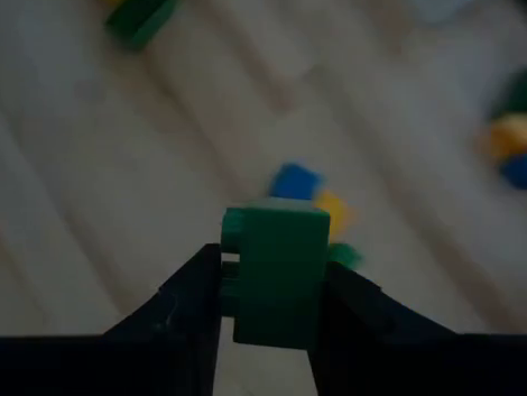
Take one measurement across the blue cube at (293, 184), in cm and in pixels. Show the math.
Physical size ≈ 3.4 cm
Endpoints: (276, 176), (314, 194)
Size in pixels = √((314 − 276)² + (194 − 176)²) = 42 px
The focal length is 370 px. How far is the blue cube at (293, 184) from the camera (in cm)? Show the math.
Depth = focal length × physical size / size in pixels = 370 × 3.4 / 42 = 30.0 cm
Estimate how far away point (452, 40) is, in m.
0.380
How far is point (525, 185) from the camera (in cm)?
34.5
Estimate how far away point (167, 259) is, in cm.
30.3
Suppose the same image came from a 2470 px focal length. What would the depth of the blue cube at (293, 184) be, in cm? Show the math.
Depth = focal length × physical size / size in pixels = 2470 × 3.4 / 42 = 200.0 cm
